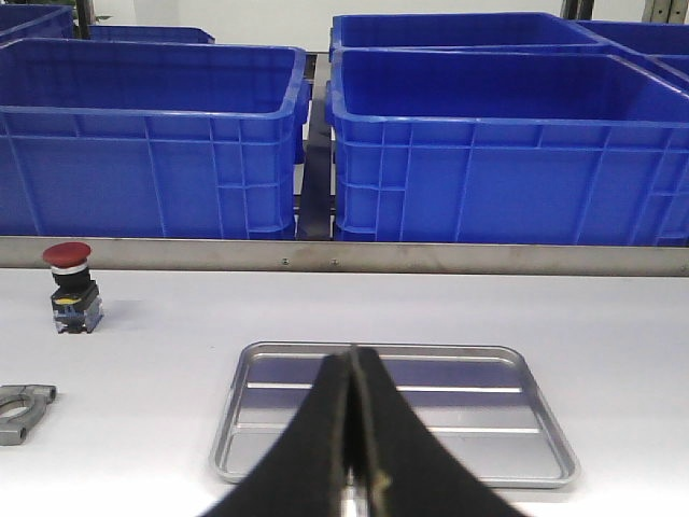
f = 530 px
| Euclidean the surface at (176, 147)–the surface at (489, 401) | 382 mm |
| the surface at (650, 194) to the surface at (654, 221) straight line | 38 mm |
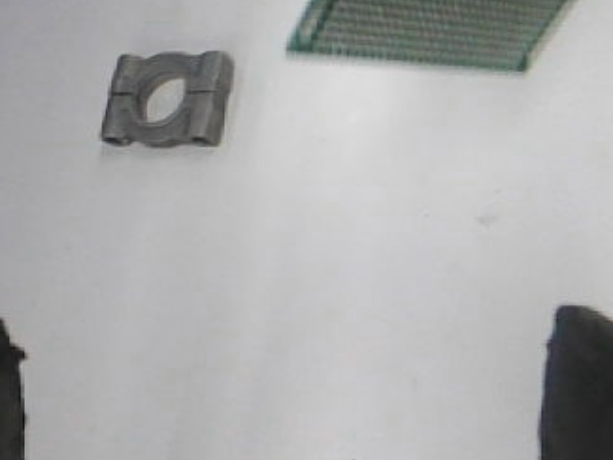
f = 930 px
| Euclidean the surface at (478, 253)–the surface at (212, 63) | 130 mm |
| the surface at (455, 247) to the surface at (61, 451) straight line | 161 mm |
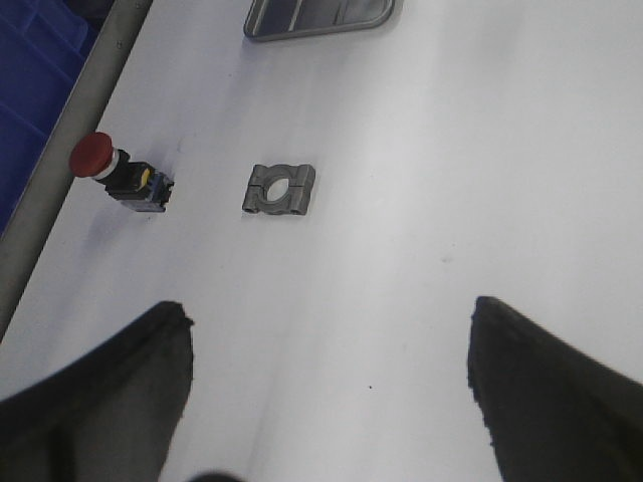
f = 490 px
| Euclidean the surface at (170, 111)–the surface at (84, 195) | 112 mm |
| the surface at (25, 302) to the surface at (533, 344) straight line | 463 mm |
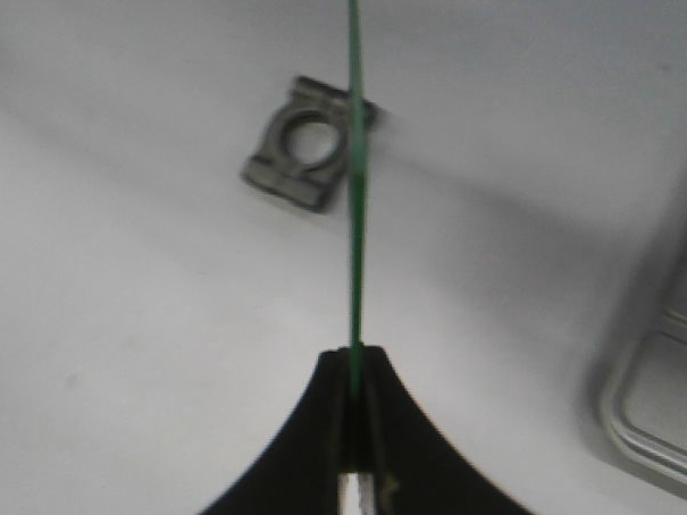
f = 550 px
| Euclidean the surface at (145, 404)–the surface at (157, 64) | 155 mm |
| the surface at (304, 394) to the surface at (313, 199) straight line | 139 mm |
